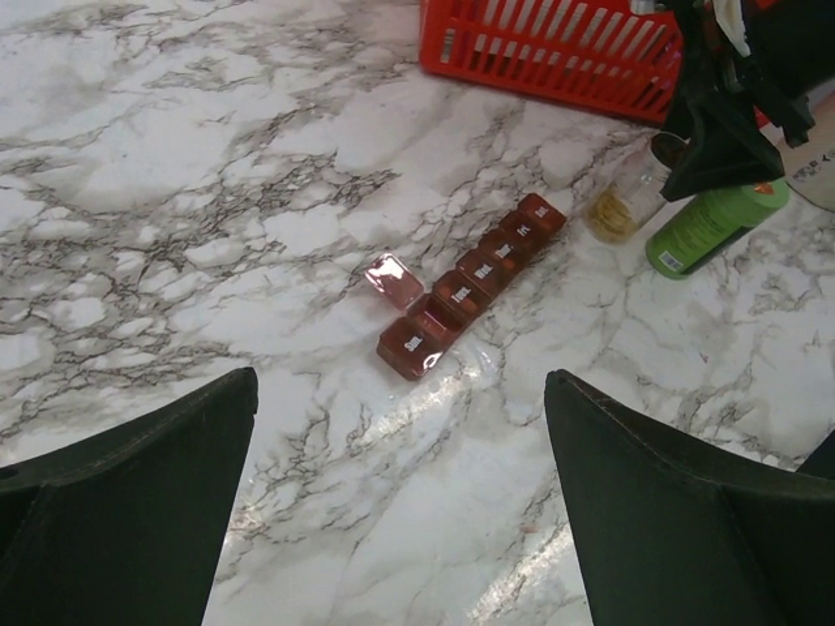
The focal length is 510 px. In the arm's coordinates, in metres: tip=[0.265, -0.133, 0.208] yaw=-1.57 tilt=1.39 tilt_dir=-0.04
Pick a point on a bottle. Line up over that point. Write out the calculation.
Bottle: pixel (630, 201)
Where the gripper would land: (343, 499)
Offset right in the image ≈ 0.214 m
Offset up in the image ≈ 0.233 m
Image right, in the arm's axes = (cos(yaw), sin(yaw)) = (cos(-1.57), sin(-1.57)) = (0.001, -1.000)
Image up, in the arm's axes = (-sin(yaw), cos(yaw)) = (1.000, 0.001)
Move = offset right · image right + offset up · image up = 0.214 · (0.001, -1.000) + 0.233 · (1.000, 0.001) = (0.233, -0.214) m
Goal = tip + move = (0.265, -0.133) + (0.233, -0.214) = (0.498, -0.347) m
Length of the move = √(0.233² + (-0.214)²) = 0.316 m
Lined up before the move (within 0.02 m)? 0.316 ≥ 0.02, so no
